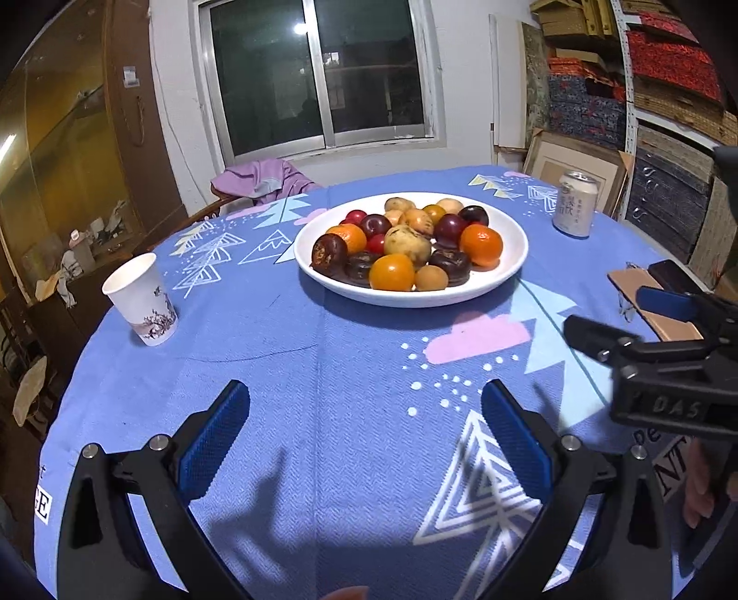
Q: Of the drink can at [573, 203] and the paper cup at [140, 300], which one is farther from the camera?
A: the drink can
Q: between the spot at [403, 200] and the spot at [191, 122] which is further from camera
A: the spot at [191, 122]
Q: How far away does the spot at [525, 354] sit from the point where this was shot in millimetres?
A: approx. 190 millimeters
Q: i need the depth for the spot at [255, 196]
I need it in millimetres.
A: approx. 994 millimeters
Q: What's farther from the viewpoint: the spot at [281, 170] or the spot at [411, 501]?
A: the spot at [281, 170]
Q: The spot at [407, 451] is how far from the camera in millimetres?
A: approx. 150 millimeters
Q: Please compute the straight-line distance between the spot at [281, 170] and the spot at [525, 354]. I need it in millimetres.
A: approx. 1042 millimeters
